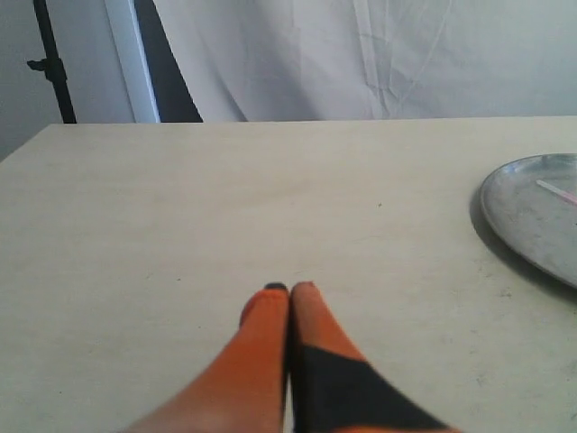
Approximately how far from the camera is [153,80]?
3.165 ft

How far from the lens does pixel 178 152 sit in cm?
58.3

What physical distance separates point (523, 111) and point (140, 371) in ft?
2.430

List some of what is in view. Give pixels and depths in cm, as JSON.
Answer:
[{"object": "dark stand", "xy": [54, 63], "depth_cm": 67.8}, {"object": "stick", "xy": [557, 191], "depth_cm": 47.6}, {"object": "plate", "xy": [527, 217], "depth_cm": 44.1}]

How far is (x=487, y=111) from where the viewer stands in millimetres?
778

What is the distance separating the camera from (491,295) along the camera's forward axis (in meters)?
0.353

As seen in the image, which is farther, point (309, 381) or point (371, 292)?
point (371, 292)

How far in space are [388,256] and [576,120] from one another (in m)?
0.426

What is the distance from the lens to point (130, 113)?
3.314ft

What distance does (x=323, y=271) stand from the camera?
0.383 metres

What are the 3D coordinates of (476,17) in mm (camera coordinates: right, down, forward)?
(295, -278, 699)

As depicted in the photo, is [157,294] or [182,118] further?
[182,118]

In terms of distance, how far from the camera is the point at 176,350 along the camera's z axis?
0.318 metres

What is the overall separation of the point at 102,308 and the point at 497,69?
0.694 metres

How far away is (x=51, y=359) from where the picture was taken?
0.316 metres

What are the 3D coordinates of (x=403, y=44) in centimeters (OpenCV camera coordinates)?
(18.8, -24.4, 72.1)

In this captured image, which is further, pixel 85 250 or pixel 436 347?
pixel 85 250

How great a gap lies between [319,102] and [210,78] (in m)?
0.193
